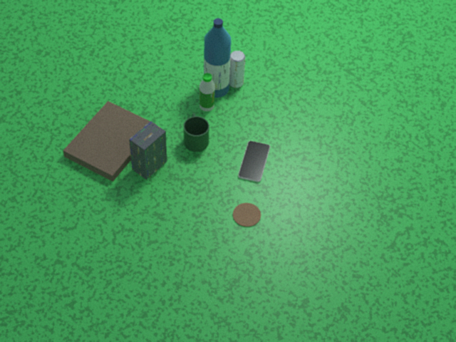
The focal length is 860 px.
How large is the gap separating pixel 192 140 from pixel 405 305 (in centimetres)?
83.6

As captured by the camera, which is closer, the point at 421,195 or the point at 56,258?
the point at 56,258

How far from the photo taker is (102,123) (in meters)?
2.807

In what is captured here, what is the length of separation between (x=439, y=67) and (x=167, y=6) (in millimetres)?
1020

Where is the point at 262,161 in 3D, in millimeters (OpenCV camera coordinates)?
(111, -31, 2765)

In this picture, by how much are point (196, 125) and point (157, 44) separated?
17.08 inches

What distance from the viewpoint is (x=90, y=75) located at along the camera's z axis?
2977 mm

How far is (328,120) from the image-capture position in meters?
2.889

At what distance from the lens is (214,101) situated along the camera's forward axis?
113.50 inches

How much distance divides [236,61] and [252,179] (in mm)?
419

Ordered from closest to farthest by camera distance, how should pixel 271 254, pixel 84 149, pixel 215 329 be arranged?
pixel 215 329, pixel 271 254, pixel 84 149

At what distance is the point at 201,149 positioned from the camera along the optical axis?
2.789 m

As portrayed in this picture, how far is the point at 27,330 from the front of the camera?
7.844 ft

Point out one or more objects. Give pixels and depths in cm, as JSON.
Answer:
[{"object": "bottle", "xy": [206, 92], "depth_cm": 282.3}, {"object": "mug", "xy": [196, 133], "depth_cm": 283.2}]

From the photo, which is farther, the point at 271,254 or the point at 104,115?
the point at 104,115

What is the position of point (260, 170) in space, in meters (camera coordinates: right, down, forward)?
(0.104, -0.001, 2.743)

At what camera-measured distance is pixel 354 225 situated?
263.7 centimetres

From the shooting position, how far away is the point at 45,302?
8.024ft
